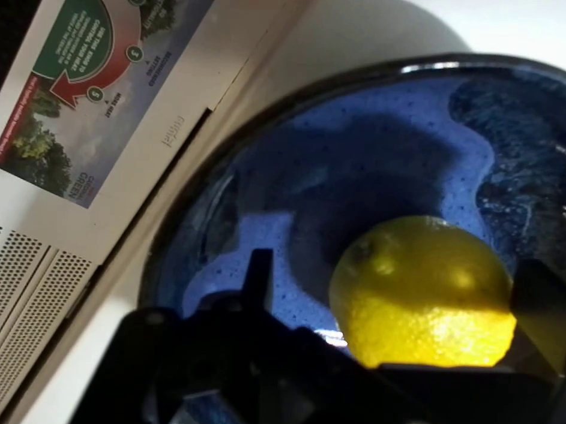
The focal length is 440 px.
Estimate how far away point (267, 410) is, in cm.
9.7
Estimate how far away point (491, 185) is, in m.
0.181
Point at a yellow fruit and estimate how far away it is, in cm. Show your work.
Location: (421, 279)
Endpoints: (329, 291), (509, 291)
Size in pixels = 509 - 329 = 180 px
Real size ≈ 6.7 cm
Depth = focal length · real size / size in pixels = 440 · 6.7 / 180 = 16.4 cm
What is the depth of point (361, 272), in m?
0.163
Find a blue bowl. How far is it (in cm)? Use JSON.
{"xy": [472, 140], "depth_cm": 16.9}
